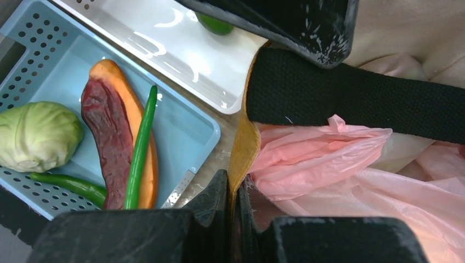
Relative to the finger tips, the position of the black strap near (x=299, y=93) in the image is higher.
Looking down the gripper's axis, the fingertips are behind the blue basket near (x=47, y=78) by 0.23 m.
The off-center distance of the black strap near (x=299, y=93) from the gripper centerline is 0.03 m right.
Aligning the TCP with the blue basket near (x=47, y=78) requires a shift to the left.
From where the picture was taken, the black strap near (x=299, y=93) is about 0.11 m away.
